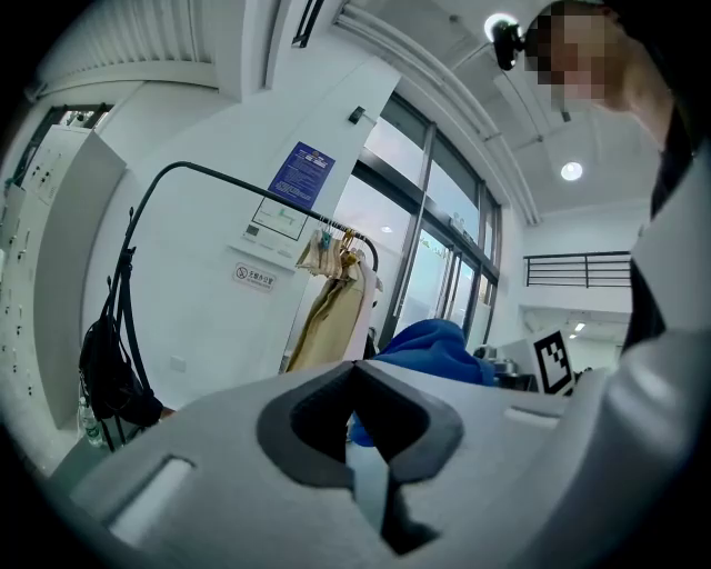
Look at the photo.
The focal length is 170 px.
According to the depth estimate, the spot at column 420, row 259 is 1.91 m from the camera.
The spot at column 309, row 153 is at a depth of 0.98 m.
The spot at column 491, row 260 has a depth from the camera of 3.00 m.
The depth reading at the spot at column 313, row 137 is 0.99 m.
